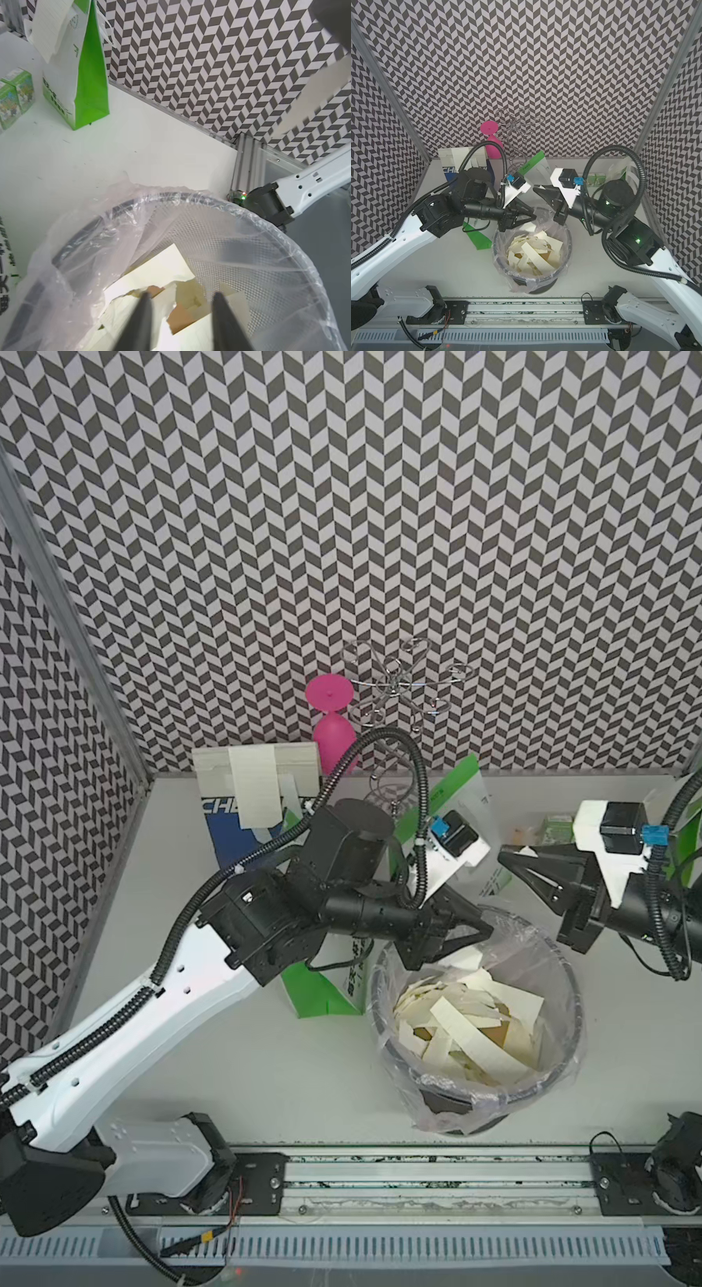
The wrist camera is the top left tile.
Q: fingertip offset to the whole receipt near [54, 3] in gripper frame, in cm?
left 18.6; up 13.6; forward 38.2
The green bag near [91, 79] - up or down from the tool axis in the wrist image?
up
Give the lateral move that would center the gripper on the green bag near [91, 79]. Report lengths in cm.
left 15.6
Tell me how much farther the gripper must advance to line up with the green bag near [91, 79]. Report lengths in cm.
41.7
